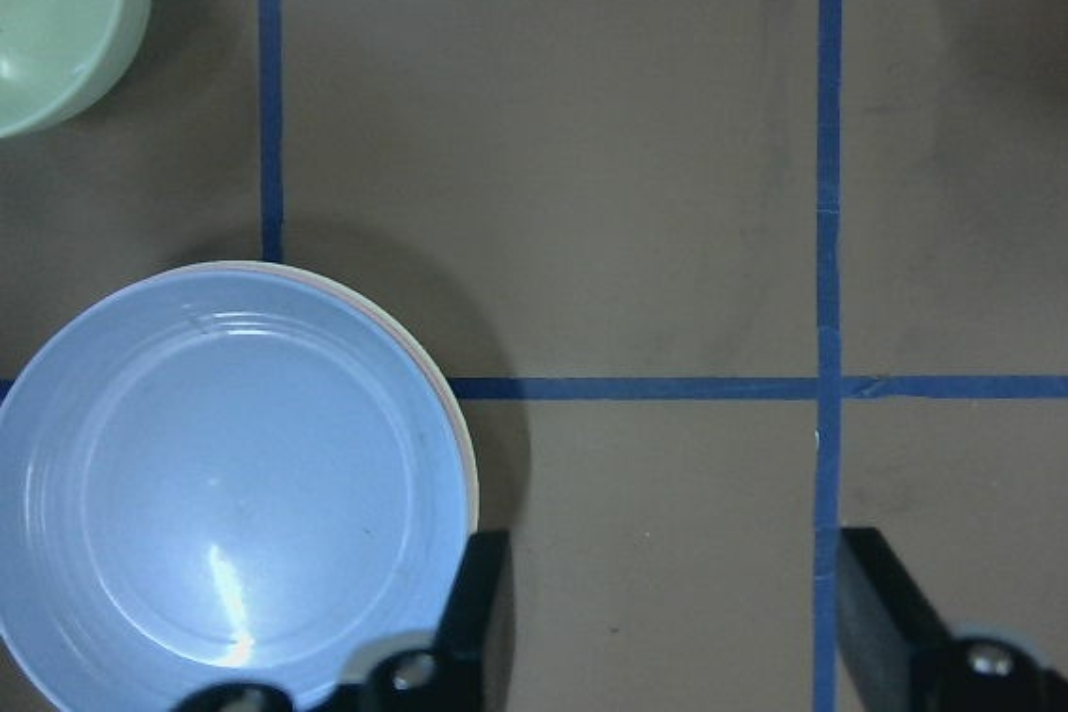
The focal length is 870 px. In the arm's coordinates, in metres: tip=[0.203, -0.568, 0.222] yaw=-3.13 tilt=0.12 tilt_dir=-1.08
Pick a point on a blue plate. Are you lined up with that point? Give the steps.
Blue plate: at (240, 486)
Spot straight below the gripper: (665, 396)
Error right in the picture ≈ -0.189 m
Error up in the picture ≈ -0.038 m
Picture right, in the arm's axes = (cos(yaw), sin(yaw)) = (cos(-3.13), sin(-3.13)) = (-1.000, -0.012)
Picture up, in the arm's axes = (-sin(yaw), cos(yaw)) = (0.012, -1.000)
Move = error right × picture right + error up × picture up = -0.189 × (-1.000, -0.012) + (-0.038) × (0.012, -1.000) = (0.189, 0.040) m
New position = tip + move = (0.203, -0.568) + (0.189, 0.040) = (0.392, -0.528) m
Distance to move = √(0.189² + 0.040²) = 0.193 m
Lined up (within 0.02 m)? 0.193 ≥ 0.02, so no
